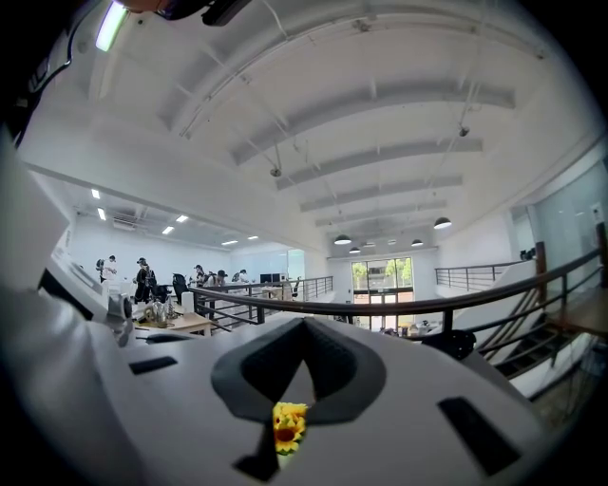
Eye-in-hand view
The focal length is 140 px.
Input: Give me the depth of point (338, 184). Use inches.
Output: The camera is 148.5 inches from point (338, 184).
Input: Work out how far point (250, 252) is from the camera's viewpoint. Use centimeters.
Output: About 521.9 centimeters from the camera.
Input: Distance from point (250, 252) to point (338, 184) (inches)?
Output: They're about 152.2 inches apart.
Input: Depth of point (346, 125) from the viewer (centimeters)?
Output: Depth: 214.5 centimeters.
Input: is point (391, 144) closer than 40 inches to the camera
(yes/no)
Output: no
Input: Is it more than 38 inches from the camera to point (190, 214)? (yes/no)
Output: yes
